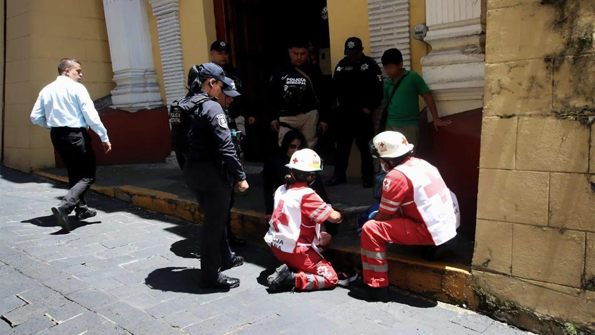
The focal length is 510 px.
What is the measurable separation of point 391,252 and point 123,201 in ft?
13.5

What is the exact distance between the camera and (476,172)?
408 cm

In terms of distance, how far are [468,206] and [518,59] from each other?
1.53m

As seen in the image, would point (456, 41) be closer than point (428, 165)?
No

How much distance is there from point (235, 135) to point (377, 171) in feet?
6.80

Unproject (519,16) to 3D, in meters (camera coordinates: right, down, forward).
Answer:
(1.32, -0.90, 3.03)

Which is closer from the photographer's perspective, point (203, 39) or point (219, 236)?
point (219, 236)

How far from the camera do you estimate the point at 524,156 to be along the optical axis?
307 cm

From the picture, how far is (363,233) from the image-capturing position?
11.7ft

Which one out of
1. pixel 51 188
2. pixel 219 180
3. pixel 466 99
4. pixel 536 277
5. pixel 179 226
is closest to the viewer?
pixel 536 277

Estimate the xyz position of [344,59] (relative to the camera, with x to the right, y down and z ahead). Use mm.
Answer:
(505, -1165, 5492)

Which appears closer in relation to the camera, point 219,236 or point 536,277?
point 536,277

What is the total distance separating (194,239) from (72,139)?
5.41 ft

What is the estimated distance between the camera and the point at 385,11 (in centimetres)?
540

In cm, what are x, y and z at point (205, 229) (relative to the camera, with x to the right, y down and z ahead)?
(-68, 46, 379)

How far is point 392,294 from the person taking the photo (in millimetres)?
3693

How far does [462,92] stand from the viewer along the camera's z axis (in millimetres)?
4668

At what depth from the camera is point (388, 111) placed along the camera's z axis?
16.9 ft

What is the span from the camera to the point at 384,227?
3.54 metres

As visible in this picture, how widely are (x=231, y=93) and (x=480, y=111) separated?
2177 mm

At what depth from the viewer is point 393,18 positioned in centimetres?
536

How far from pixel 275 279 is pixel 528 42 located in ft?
7.51

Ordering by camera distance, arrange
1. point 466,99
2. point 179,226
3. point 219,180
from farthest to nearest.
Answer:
1. point 179,226
2. point 466,99
3. point 219,180
